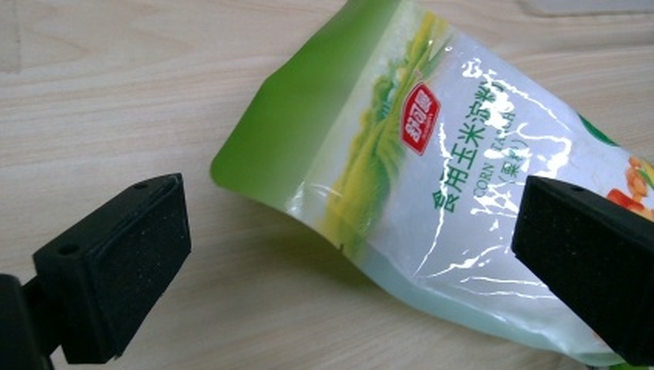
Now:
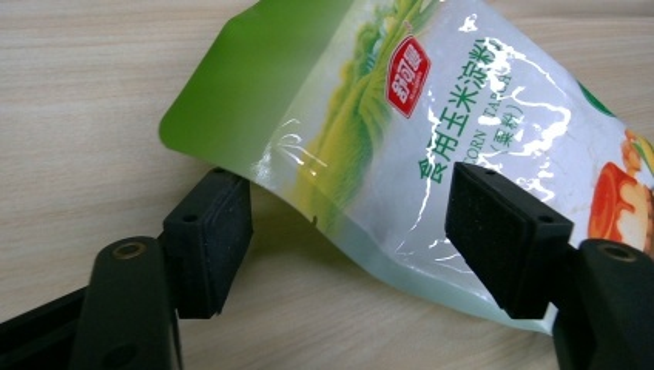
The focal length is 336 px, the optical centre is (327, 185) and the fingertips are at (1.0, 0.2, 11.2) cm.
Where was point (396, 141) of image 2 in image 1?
[411, 177]
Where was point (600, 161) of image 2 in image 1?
[605, 188]
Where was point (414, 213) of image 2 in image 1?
[429, 240]
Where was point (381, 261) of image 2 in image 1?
[402, 284]
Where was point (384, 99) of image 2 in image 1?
[399, 140]
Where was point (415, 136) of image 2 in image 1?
[429, 171]
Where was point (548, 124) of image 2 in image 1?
[552, 155]
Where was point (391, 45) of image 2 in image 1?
[403, 92]
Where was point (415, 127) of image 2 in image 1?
[428, 162]
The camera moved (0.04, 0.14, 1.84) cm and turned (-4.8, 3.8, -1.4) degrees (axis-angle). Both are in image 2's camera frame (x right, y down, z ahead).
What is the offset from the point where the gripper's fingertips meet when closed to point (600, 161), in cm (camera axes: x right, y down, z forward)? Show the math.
In image 1: (605, 188)
Lens distortion: small
With the camera's turn undone = (605, 188) rotated by (4.8, -3.8, 1.4) degrees = (570, 167)
Shift in x = 570 - 600 = -30 px
Pixels from centre = 570 - 327 = 243 px
Depth = (focal length * move right - pixels from centre * move ahead) / shift = (336 * 0.04 - 243 * 1.84) / (-30) = (13.44 - 447.12) / (-30) = -433.68 / (-30) = 14.5 cm
Right of the camera: about 12.0 cm
Down from the camera: about -1.1 cm
From the fingertips = (right, down, depth) - fingertips = (12.0, -1.1, 14.5) - (1.0, 0.2, 11.2) = (11.0, -1.3, 3.3) cm
Between the fingers? no
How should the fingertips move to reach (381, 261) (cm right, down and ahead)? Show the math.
In image 1: (402, 284)
Lens distortion: small
With the camera's turn undone = (402, 284) rotated by (4.8, -3.8, 1.4) degrees = (376, 255)
Shift in y = 255 - 261 = -6 px, too small to triangulate
Depth by eye: about 12.9 cm
Right of the camera = (x - centre x) * depth / focal length = (381 - 327) * 12.9 / 336 = 2.1 cm
Down from the camera = (y - centre y) * depth / focal length = (261 - 185) * 12.9 / 336 = 2.9 cm
From the fingertips = (right, down, depth) - fingertips = (2.1, 2.9, 12.9) - (1.0, 0.2, 11.2) = (1.1, 2.7, 1.7) cm
Between the fingers? no
